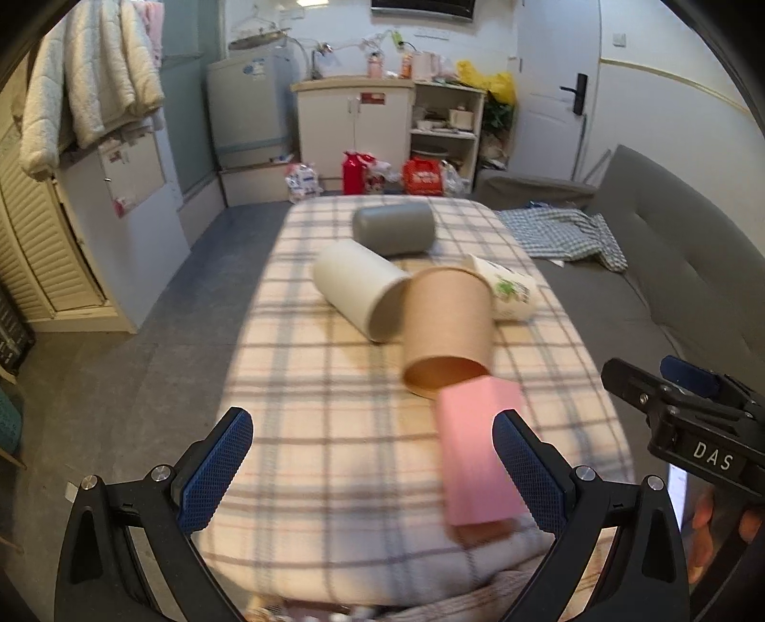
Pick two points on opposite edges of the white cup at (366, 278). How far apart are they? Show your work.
Physical span ≈ 6.7 cm
Endpoints: (343, 315), (381, 256)
Span in pixels = sqrt((381 - 343)^2 + (315 - 256)^2) = 70 px
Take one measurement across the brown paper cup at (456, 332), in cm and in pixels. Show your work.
Physical span ≈ 7.2 cm
Endpoints: (403, 331), (492, 333)
Span in pixels = sqrt((492 - 403)^2 + (333 - 331)^2) = 89 px
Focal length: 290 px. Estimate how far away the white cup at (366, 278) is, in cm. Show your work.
Depth = focal length * physical span / span in pixels = 290 * 6.7 / 70 = 27.8 cm
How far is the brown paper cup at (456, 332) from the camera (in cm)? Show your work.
Depth = focal length * physical span / span in pixels = 290 * 7.2 / 89 = 23.5 cm
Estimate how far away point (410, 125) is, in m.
1.544
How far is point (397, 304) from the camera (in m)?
0.271
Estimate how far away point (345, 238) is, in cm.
43.3
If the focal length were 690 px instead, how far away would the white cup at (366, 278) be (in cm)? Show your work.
Depth = focal length * physical span / span in pixels = 690 * 6.7 / 70 = 66.0 cm
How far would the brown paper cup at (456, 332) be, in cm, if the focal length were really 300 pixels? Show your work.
Depth = focal length * physical span / span in pixels = 300 * 7.2 / 89 = 24.3 cm
